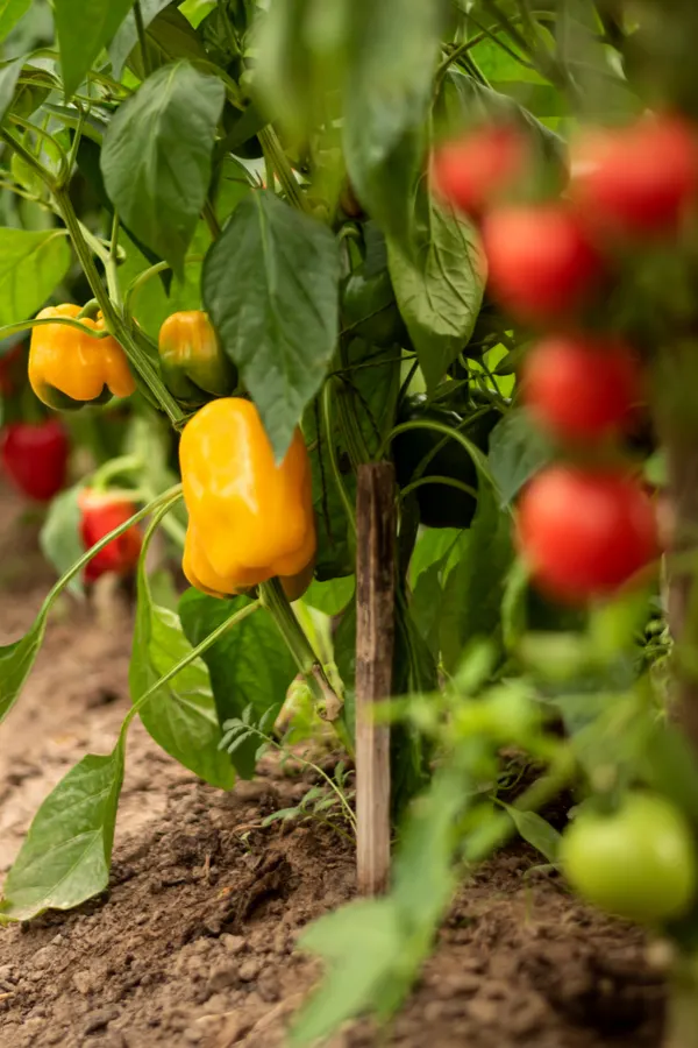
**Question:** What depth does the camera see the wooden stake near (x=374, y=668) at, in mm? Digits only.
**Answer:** 865

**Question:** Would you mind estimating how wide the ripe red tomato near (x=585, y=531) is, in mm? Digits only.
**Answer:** 47

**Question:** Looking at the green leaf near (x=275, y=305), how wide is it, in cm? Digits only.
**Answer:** 5.8

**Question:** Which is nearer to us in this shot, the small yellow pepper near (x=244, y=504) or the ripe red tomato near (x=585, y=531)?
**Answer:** ripe red tomato

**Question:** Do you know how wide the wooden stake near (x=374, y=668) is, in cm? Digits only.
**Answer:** 1.7

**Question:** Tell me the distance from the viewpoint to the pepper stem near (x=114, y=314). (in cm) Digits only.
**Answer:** 90.6

